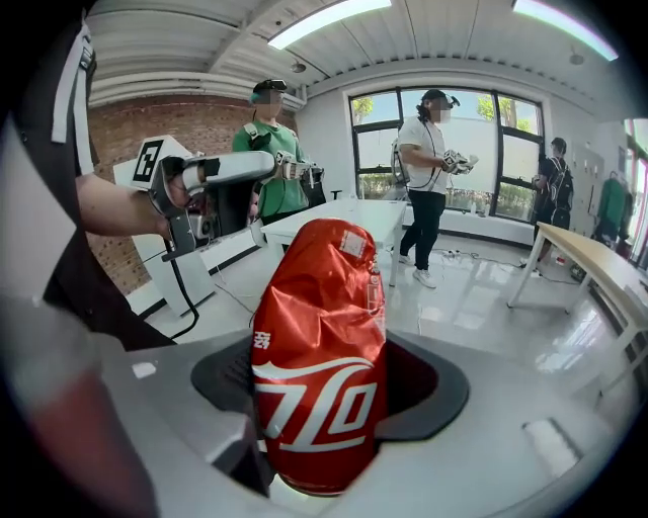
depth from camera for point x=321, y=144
253.3 cm.
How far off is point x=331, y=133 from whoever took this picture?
235.3 cm.
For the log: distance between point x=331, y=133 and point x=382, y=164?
109.6 cm.
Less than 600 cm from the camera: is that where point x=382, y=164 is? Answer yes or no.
Yes.
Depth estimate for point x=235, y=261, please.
191.4 cm.
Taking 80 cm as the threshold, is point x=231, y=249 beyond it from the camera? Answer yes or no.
Yes.
